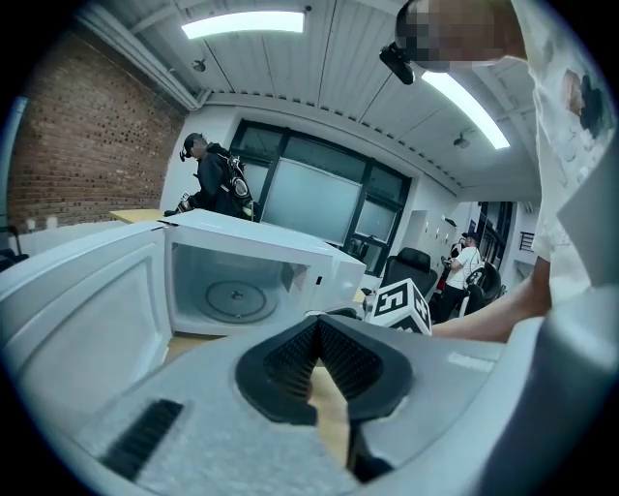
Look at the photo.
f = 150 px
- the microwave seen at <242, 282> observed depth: 0.466 m.
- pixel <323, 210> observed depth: 2.531 m.
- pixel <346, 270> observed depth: 0.332 m.
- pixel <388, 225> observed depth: 2.663 m.
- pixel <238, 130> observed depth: 2.116 m.
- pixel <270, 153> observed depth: 2.321 m.
